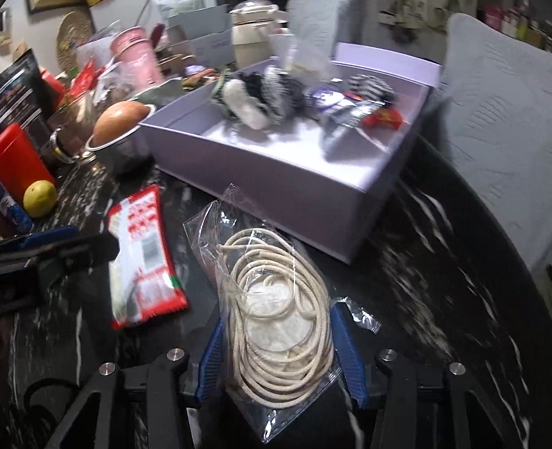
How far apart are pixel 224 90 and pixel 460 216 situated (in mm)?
249

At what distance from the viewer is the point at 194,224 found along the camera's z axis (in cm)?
17.9

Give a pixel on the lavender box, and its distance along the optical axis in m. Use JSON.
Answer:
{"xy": [271, 179], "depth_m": 0.138}

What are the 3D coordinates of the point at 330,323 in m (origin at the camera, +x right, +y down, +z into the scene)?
(0.026, 0.047, 0.107)

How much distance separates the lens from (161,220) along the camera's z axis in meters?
0.186

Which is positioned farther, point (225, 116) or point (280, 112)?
point (225, 116)

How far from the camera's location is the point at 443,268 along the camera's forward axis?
13.4 centimetres

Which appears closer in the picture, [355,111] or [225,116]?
[355,111]

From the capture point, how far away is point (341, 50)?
412mm

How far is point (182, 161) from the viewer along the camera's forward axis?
19.4 centimetres

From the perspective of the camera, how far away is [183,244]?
17.3cm

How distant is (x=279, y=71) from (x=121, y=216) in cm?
20.5

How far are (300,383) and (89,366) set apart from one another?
0.150 metres

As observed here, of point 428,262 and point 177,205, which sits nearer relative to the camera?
point 428,262

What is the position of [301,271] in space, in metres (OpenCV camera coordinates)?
(0.012, 0.023, 0.116)

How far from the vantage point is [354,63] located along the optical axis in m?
0.412

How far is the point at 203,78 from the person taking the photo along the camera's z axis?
35.3 centimetres

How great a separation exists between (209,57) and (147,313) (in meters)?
0.612
